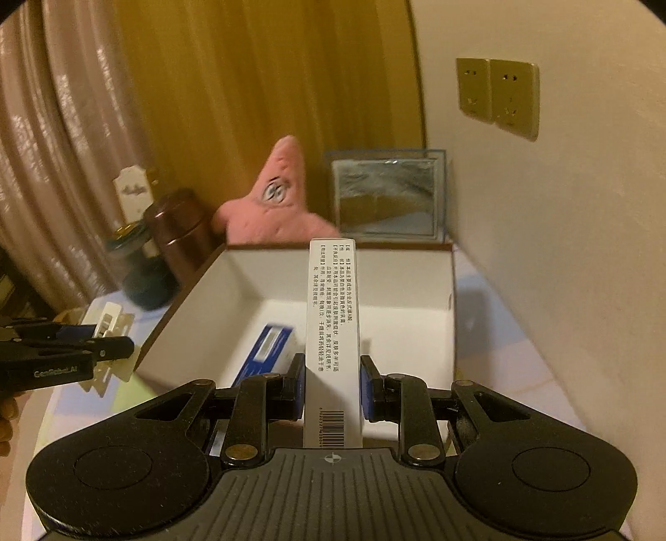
The camera depth at pixel (337, 213) is 56.7 cm.
Between pixel (383, 189) and pixel (337, 213), the distance is 9.8 cm.
The real-world distance between pixel (215, 104) and pixel (77, 174) is approximately 127.2 cm.
In terms of distance to the camera, between pixel (77, 174) and pixel (215, 104) the larger belongs to pixel (77, 174).
